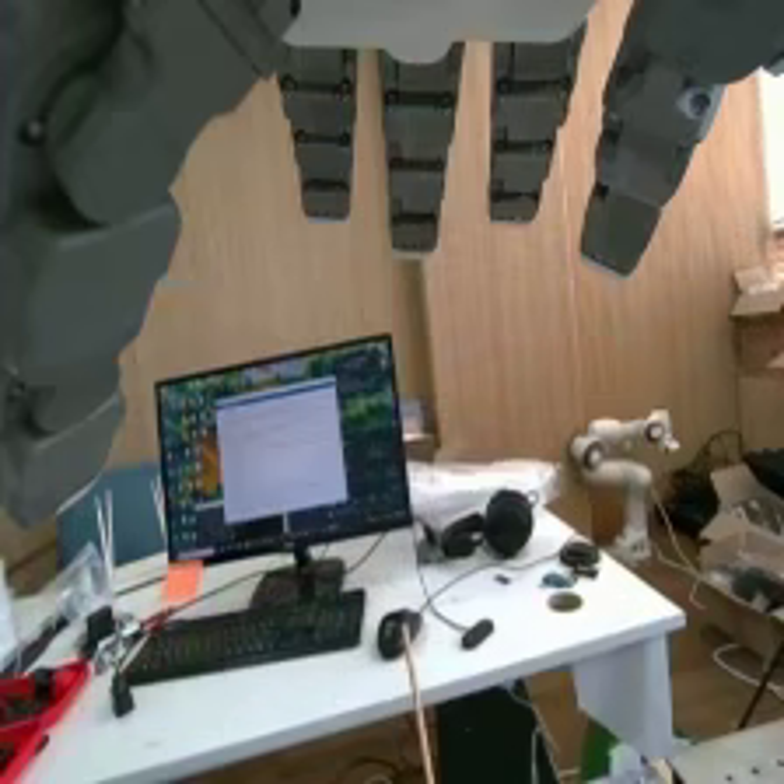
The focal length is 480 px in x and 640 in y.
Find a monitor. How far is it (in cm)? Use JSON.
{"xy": [285, 460], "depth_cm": 106.0}
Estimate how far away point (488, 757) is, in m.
0.995
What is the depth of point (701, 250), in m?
2.975
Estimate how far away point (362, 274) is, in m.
2.843
